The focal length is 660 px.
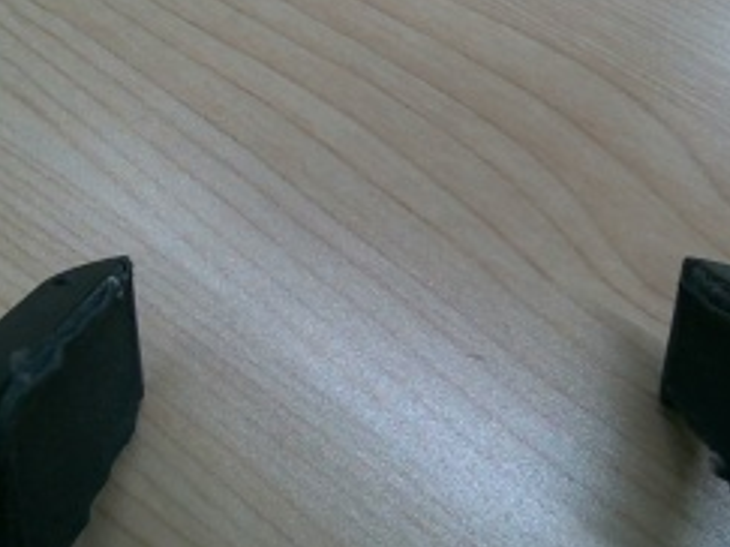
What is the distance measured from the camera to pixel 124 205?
0.386ft

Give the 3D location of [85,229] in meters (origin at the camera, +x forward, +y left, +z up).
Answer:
(0.115, 0.050, 0.008)

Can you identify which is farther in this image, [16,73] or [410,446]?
[16,73]

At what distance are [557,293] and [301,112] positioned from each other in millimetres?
59

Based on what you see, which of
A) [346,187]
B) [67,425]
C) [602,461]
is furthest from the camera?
[346,187]

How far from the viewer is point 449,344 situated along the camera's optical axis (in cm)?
10.7

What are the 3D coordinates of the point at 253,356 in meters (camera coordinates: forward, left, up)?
(0.105, 0.018, -0.013)

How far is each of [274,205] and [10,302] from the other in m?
0.048

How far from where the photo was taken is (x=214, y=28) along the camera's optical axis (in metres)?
0.138

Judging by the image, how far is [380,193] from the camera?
120 mm

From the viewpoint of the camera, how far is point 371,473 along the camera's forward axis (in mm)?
98

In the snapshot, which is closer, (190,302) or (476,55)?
(190,302)

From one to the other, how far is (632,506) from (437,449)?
0.029 metres

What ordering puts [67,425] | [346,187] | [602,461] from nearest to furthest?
[67,425] → [602,461] → [346,187]

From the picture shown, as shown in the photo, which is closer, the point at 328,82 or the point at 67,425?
the point at 67,425

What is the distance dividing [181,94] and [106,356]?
0.230 ft

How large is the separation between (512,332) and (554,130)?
1.72 inches

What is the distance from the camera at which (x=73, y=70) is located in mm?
132

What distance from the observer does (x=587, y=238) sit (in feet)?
0.381

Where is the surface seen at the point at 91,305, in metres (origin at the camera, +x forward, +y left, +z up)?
(0.075, 0.032, -0.004)

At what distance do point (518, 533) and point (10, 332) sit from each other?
0.072 m

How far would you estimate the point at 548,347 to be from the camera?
0.351 feet

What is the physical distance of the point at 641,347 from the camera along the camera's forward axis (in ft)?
0.353
